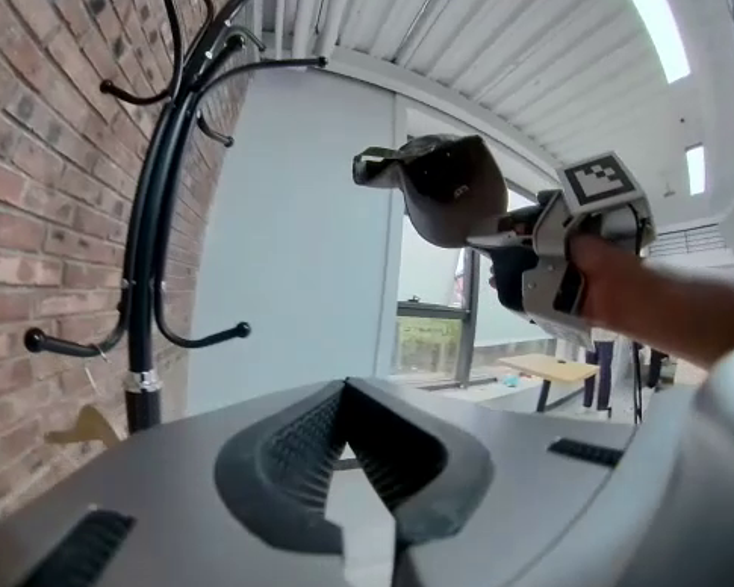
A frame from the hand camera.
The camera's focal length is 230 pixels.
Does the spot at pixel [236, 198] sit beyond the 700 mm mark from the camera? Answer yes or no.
yes
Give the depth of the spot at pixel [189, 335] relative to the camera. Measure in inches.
Roughly 39.3 in.
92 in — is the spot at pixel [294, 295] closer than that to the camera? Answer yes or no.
yes
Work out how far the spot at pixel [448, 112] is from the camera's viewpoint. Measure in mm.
Somewhere near 1554 mm.
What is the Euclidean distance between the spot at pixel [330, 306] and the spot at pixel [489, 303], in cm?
The distance is about 169.9 cm.
